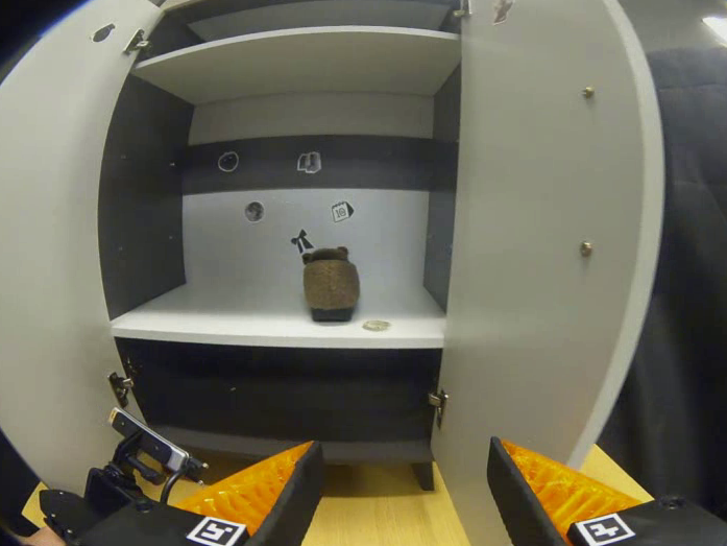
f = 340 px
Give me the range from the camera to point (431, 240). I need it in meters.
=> 0.593 meters.
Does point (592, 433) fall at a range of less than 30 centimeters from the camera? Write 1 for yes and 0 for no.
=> 1
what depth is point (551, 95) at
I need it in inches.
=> 6.0 inches.
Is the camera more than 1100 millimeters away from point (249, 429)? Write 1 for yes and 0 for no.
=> 0
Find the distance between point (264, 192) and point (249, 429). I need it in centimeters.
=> 48.5 centimeters.
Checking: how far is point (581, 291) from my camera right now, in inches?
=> 5.5 inches.
